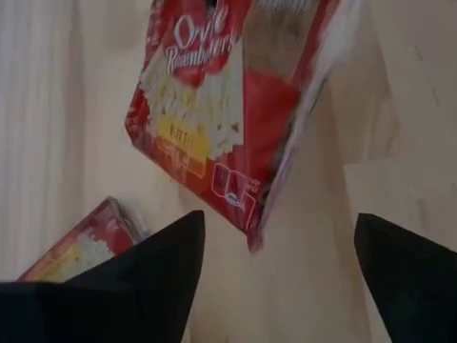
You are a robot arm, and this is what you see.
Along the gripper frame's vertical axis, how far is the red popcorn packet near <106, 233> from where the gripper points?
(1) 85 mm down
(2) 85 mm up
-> (1) 85 mm down
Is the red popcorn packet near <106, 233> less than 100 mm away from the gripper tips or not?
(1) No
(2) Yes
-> (1) No
